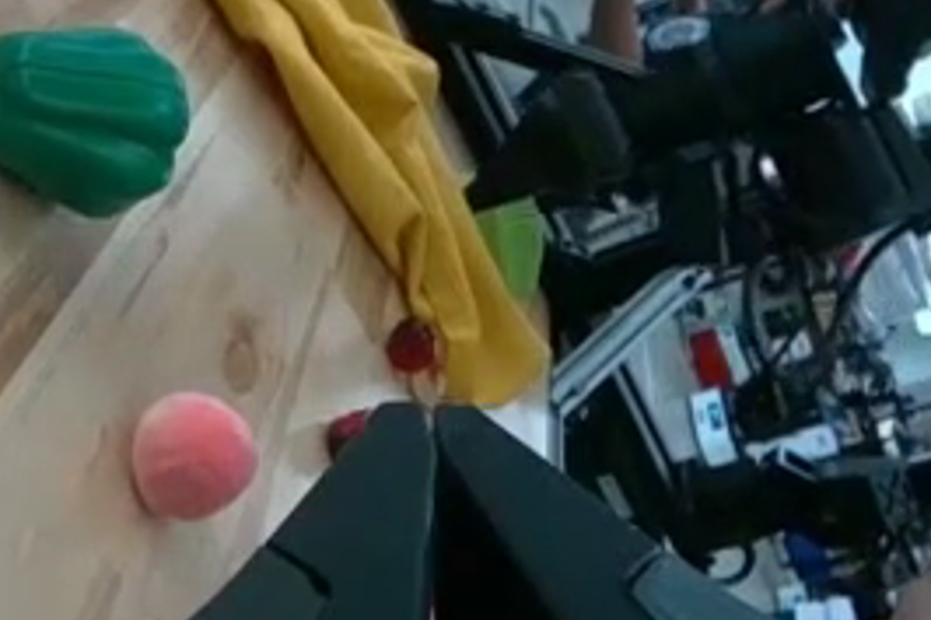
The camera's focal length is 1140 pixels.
Query: If every pixel's x were replaced by width minus x, which side would the red ball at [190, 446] land on, right or left?
Result: right
Query: Would the horizontal pixel coordinate of the centre be smaller than that of the red ball?
Result: no
